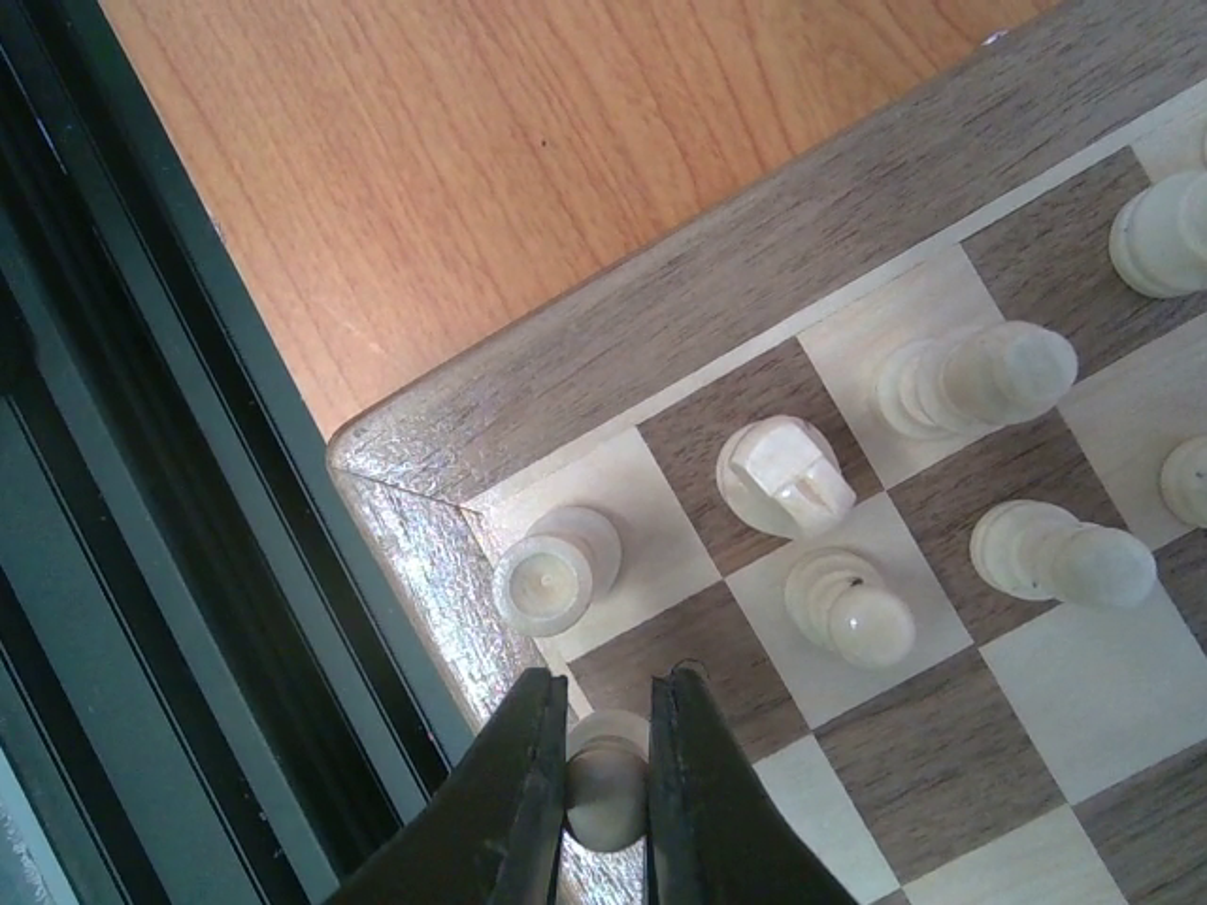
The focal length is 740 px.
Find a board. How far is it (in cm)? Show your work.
Position in the image: (1021, 762)
Edges: (332, 453), (1166, 453)
Size in pixels = 1166 − 332 = 834 px
True size ≈ 13.9 cm
Distance = focal length × true size / size in pixels = 740 × 13.9 / 834 = 12.3 cm
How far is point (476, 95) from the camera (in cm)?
15.2
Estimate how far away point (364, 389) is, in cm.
15.5
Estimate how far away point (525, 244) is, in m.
0.15
